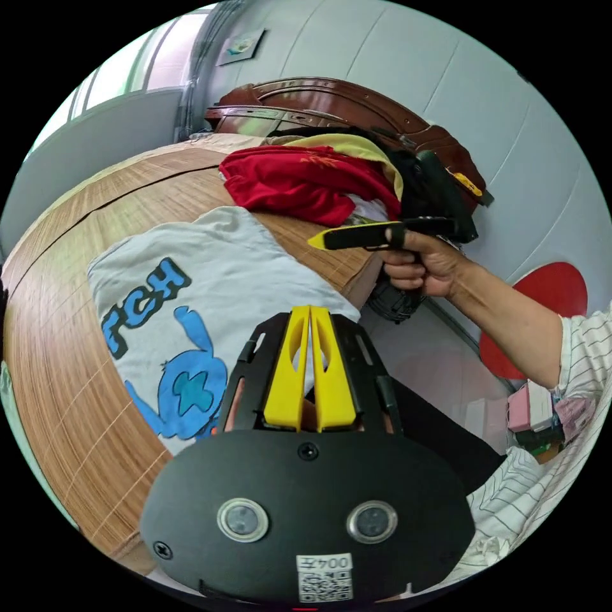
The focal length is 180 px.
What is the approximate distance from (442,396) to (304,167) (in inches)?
65.62

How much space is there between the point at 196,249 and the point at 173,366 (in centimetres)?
20.9

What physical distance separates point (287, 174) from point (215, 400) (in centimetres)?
56.4

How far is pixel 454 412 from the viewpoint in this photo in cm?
104.0

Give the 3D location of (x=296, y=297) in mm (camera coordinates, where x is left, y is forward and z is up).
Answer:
(18, 274, 22)

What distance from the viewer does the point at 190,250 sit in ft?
0.903

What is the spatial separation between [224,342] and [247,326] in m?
0.038

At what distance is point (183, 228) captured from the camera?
0.292m

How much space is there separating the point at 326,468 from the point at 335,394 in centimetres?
3.1

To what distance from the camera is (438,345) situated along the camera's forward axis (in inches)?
53.84

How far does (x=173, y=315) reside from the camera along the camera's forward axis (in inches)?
8.53

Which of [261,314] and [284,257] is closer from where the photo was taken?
[261,314]

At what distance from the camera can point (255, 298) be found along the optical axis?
260mm

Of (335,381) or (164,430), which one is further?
(164,430)

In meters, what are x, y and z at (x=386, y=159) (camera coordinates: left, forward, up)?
(-0.284, 0.470, 0.548)

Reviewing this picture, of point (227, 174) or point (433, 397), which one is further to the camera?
point (433, 397)

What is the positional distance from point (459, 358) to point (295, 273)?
6.300ft

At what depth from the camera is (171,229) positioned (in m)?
0.281

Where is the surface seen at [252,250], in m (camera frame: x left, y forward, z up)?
(0.100, 0.309, 0.112)

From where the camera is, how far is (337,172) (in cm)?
42.0

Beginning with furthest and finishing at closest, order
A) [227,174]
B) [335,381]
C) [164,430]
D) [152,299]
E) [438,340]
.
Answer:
[438,340] → [227,174] → [152,299] → [164,430] → [335,381]

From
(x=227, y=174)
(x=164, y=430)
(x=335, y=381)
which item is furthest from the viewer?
(x=227, y=174)

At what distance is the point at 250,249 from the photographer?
1.015ft
